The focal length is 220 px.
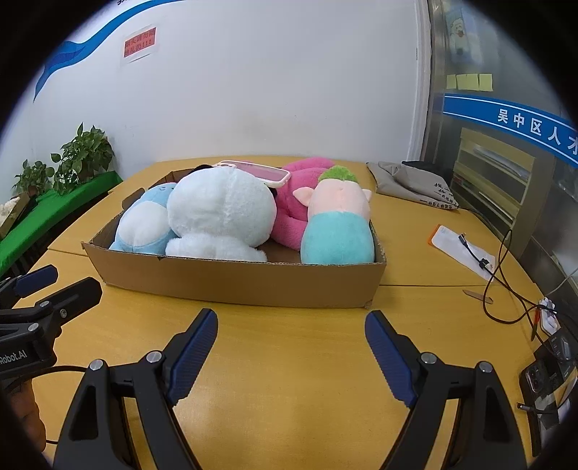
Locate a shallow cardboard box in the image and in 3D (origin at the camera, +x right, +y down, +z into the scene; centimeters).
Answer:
(235, 280), at (-6.4, 3.7, 25.2)

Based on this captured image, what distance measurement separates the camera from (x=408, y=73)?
0.669 meters

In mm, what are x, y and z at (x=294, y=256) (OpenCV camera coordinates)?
(7, 11, 363)

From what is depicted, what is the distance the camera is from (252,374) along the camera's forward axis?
0.687ft

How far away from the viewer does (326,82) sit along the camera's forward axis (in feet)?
2.468

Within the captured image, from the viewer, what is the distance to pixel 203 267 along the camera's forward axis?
0.784ft

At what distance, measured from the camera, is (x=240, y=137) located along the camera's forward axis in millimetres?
928

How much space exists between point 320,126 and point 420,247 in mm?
730

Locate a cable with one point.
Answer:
(473, 255)

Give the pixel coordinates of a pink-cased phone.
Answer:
(257,172)

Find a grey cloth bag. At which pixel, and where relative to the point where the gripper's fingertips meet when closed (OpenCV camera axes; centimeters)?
(415, 184), offset (40.8, -24.5, 49.3)

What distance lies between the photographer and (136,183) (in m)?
0.717

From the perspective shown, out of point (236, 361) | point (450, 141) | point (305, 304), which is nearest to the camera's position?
point (236, 361)

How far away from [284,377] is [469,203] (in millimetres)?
883

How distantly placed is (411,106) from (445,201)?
0.542m

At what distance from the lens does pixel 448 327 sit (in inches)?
9.82

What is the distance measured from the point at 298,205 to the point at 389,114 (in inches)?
32.18

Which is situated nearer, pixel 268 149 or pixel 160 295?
pixel 160 295

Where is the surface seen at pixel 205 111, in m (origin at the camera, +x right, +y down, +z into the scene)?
(-0.398, -0.642, 0.846)

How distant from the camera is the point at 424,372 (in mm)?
63

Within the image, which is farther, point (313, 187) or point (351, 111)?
point (351, 111)
